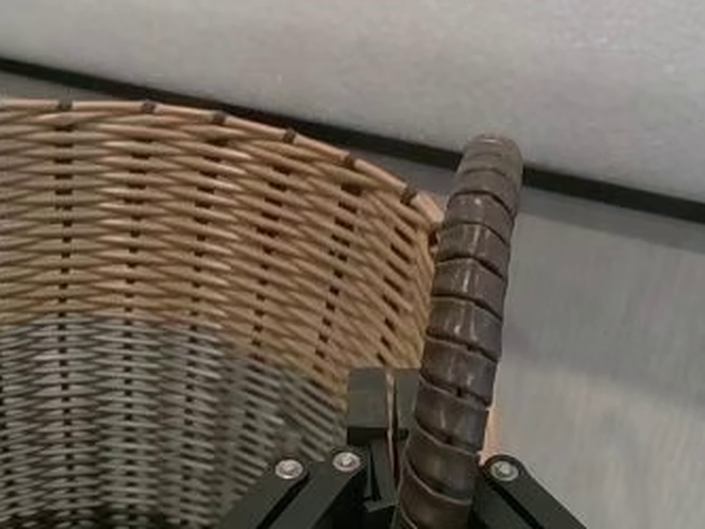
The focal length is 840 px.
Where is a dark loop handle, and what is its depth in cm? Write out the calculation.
Location: (462, 352)
Edges: (428, 331), (501, 343)
Apparent size = √((501 - 428)² + (343 - 331)²) = 74 px
Real size ≈ 1.1 cm
Distance from the camera = focal length · real size / apparent size = 840 · 1.1 / 74 = 12.5 cm
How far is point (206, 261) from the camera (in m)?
0.398
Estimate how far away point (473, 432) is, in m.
0.127
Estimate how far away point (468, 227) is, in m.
0.140
